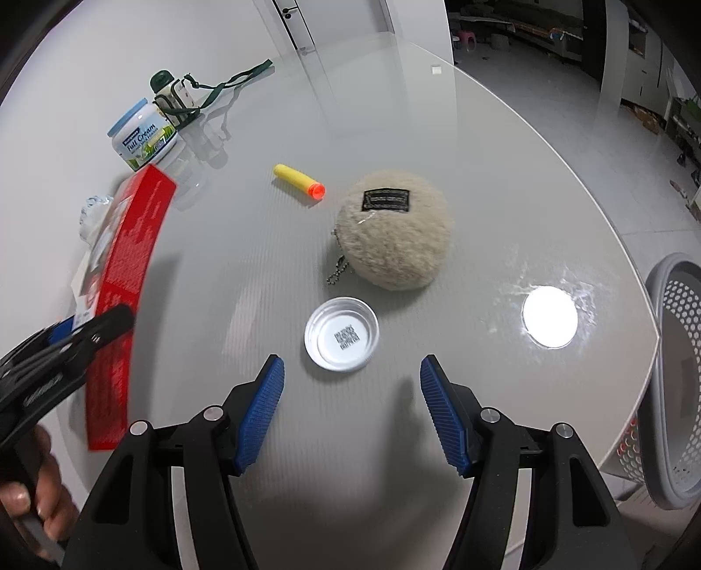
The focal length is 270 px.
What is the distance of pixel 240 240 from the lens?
212mm

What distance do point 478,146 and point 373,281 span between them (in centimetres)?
17.2

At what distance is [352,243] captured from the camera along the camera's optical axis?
0.13m

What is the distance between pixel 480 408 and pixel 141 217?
0.722ft

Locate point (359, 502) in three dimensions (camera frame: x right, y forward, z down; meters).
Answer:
(0.004, 0.110, 0.105)

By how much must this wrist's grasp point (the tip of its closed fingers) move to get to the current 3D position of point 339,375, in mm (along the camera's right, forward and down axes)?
(-7, 13, 5)

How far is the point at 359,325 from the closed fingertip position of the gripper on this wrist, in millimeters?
27

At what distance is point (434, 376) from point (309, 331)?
0.242 ft

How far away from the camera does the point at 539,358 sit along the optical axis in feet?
0.38

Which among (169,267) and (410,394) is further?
(169,267)

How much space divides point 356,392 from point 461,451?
7.8cm

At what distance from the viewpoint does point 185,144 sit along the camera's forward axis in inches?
16.56

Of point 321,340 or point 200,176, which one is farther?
point 200,176

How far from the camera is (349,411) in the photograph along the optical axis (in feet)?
0.44

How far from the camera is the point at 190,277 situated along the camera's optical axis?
21.4cm

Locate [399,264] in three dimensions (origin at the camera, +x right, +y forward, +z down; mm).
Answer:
(22, 123, -16)

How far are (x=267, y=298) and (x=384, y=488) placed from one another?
0.14m

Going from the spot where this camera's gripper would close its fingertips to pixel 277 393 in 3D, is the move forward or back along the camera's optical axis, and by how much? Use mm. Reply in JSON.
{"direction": "back", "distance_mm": 19}

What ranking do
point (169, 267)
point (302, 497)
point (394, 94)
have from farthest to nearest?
point (394, 94) > point (169, 267) > point (302, 497)

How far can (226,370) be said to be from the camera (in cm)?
16.3

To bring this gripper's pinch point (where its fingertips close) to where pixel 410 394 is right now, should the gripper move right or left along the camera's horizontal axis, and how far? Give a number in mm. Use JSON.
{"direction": "right", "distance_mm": 29}

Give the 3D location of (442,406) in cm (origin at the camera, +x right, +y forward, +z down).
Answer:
(3.2, 8.6, 3.8)

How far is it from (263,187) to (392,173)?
0.15 meters

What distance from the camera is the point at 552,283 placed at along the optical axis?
12.9 cm

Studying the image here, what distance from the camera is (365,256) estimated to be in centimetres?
12.8

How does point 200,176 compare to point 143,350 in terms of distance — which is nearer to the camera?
point 143,350

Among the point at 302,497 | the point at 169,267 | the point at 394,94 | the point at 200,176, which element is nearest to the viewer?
the point at 302,497
